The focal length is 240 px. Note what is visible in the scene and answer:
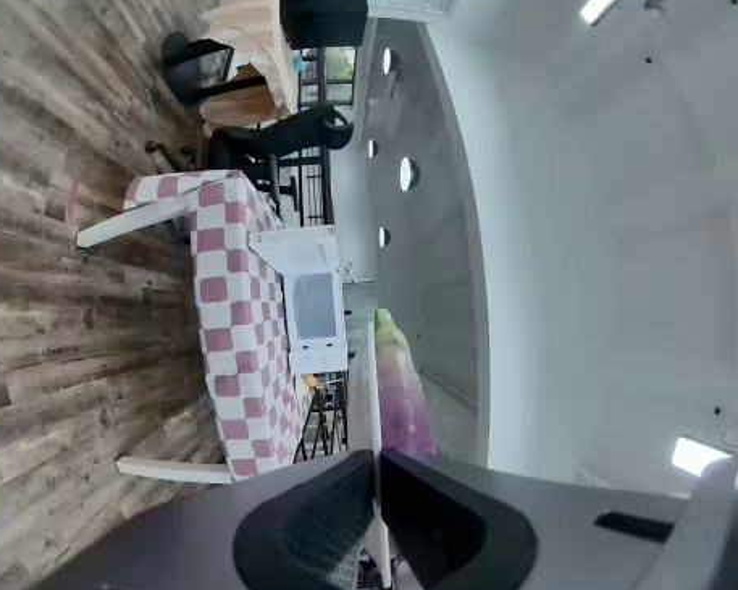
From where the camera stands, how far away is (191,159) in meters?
1.449

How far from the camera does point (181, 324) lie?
4.276 ft

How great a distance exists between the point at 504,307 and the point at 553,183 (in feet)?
4.779

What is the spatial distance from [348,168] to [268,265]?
669.6cm

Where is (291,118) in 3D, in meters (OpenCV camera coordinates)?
(-0.400, -0.937, 1.132)

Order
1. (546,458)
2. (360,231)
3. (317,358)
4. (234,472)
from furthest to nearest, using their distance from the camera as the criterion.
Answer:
(360,231)
(546,458)
(317,358)
(234,472)

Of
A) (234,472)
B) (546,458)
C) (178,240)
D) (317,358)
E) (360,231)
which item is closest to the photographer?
(234,472)

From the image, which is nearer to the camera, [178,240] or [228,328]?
[228,328]

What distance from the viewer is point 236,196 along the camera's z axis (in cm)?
63.8

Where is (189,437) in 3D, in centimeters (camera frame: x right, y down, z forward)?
(-109.8, 83.5, 112.7)

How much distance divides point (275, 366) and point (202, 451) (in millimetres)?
1134

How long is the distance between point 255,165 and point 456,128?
6.149 feet

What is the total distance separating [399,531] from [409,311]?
241.03 inches

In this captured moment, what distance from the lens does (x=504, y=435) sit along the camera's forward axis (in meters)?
1.788

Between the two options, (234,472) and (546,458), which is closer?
(234,472)

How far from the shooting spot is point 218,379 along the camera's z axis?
616 millimetres

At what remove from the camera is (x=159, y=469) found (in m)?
0.595

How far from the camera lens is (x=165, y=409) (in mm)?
993

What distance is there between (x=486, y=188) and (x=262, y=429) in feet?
7.622

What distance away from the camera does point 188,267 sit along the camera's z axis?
1.433 metres

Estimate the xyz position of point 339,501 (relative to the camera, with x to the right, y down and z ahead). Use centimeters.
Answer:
(-1.1, 7.5, 7.0)

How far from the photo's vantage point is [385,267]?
629.1 centimetres

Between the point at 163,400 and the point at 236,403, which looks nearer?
the point at 236,403
